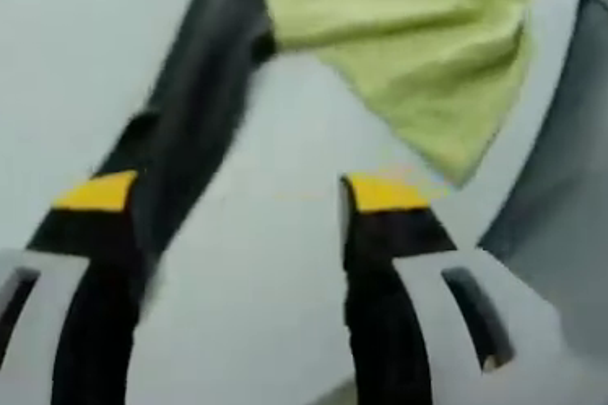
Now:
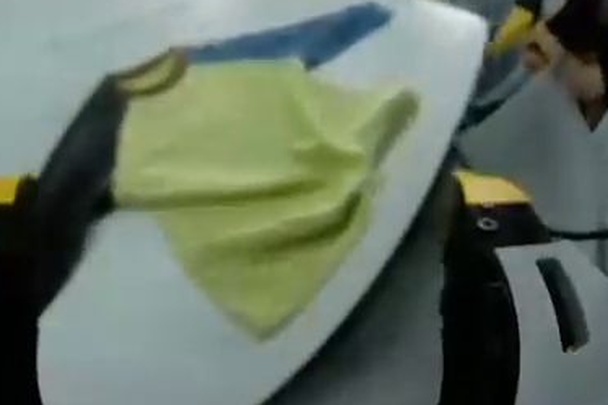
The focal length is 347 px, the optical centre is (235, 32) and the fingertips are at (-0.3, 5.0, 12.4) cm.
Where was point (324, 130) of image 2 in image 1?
out of view
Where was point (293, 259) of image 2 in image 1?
[473, 88]
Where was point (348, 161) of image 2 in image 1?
out of view
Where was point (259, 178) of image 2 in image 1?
[423, 8]
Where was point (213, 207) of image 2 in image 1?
[381, 40]
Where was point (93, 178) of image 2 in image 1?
[246, 24]
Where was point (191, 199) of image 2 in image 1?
[355, 34]
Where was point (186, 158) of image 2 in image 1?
out of view
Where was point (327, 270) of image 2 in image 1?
[507, 101]
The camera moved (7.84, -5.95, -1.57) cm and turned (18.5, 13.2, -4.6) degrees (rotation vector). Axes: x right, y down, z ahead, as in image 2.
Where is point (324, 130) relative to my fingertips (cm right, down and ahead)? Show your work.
In image 1: out of view, so can't triangulate
Estimated depth ~ 35.6 cm
Right of the camera ~ 9.6 cm
Down from the camera ~ 10.6 cm
From the fingertips = (right, down, depth) - fingertips = (9.6, 10.6, 35.6) - (-0.3, 5.0, 12.4) = (9.9, 5.6, 23.2) cm
Between the fingers? no
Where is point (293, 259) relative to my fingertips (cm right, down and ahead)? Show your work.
In image 1: (473, 88)
Lens distortion: too large to triangulate
Estimated depth ~ 24.6 cm
Right of the camera ~ 4.9 cm
Down from the camera ~ 19.3 cm
From the fingertips = (right, down, depth) - fingertips = (4.9, 19.3, 24.6) - (-0.3, 5.0, 12.4) = (5.2, 14.3, 12.2) cm
Between the fingers? no
